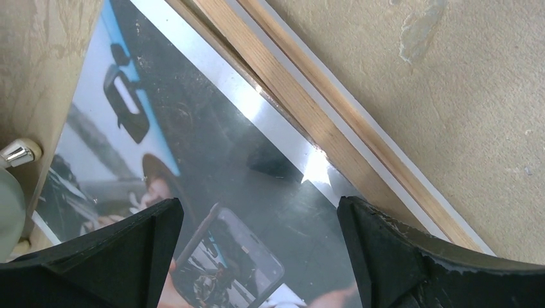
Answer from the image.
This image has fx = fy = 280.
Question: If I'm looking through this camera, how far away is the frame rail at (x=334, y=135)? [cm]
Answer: 14.0

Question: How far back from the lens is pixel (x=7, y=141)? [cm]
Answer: 30.2

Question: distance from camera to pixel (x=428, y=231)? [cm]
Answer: 13.1

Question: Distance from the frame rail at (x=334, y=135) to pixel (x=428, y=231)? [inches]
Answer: 2.5

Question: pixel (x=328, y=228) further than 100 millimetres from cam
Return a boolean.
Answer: True

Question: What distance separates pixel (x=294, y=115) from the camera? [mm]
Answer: 149

